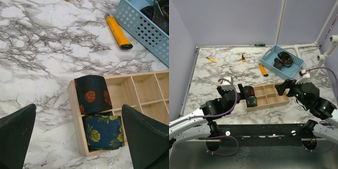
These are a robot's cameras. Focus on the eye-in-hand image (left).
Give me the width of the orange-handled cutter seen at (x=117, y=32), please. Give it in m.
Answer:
0.030 m
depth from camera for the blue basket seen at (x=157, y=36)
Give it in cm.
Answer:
41.9 cm
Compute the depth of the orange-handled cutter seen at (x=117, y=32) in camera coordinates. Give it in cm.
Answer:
43.8 cm
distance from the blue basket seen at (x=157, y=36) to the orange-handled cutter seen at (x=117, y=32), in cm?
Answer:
11.6 cm
